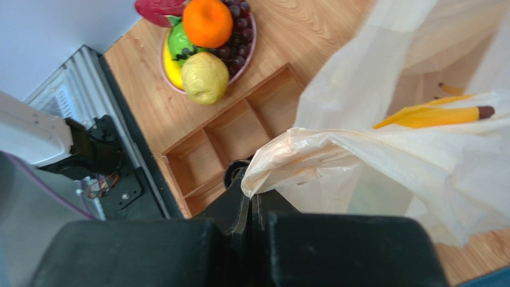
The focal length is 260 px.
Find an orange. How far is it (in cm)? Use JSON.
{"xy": [208, 21], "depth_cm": 36.6}
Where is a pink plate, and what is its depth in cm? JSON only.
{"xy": [254, 25], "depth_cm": 43.7}
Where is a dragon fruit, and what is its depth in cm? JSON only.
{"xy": [160, 14], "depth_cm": 42.6}
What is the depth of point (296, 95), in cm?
42.0
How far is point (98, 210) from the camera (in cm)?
51.9
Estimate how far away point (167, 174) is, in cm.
48.5
